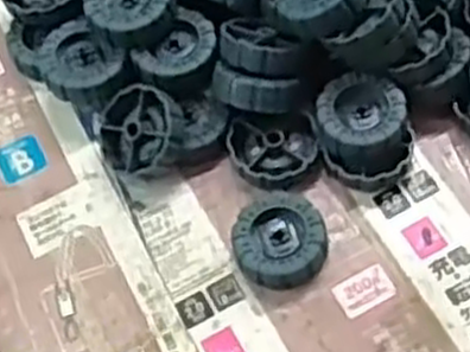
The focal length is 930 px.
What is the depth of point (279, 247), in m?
0.381
